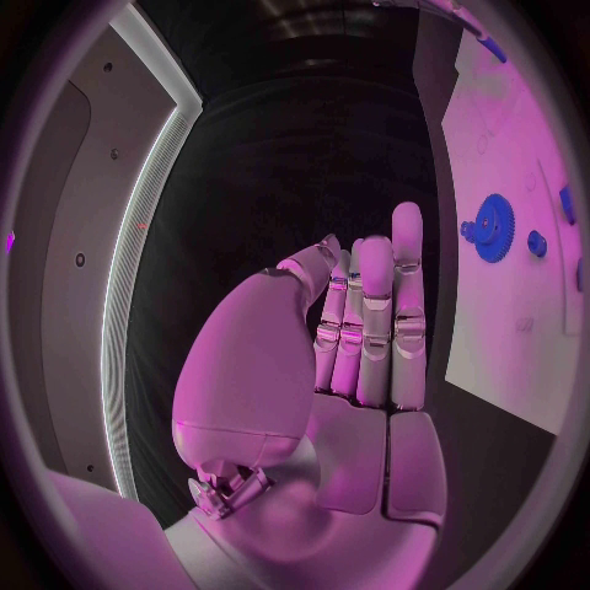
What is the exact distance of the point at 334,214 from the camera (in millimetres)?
585

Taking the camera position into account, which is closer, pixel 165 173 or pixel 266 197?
pixel 266 197

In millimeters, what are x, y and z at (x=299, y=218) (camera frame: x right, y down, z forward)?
(8, -243, 627)

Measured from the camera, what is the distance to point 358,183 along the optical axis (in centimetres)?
57.1

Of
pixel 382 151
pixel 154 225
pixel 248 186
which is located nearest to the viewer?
pixel 382 151

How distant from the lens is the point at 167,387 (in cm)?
77.7

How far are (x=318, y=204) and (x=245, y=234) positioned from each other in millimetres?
332

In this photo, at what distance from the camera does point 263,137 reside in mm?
750

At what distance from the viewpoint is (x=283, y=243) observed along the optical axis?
634 mm

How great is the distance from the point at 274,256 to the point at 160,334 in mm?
852

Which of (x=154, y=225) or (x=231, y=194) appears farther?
(x=154, y=225)

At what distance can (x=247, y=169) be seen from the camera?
0.748 meters

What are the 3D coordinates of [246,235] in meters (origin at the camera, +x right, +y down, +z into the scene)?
(-0.222, -0.212, 0.694)

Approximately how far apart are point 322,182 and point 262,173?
30.5 centimetres

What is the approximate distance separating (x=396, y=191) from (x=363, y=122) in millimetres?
354

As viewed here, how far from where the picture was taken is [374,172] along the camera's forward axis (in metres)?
0.556

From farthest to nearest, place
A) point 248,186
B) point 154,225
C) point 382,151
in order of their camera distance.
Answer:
point 154,225 > point 248,186 > point 382,151

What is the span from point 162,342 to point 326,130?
4.265 ft

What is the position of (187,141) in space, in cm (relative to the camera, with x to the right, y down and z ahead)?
(-95.3, -107.1, 103.0)

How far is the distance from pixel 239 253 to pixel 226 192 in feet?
1.049

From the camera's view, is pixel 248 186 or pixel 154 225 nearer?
pixel 248 186

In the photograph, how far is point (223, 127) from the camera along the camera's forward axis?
2.916ft

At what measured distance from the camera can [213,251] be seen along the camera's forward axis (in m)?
0.747
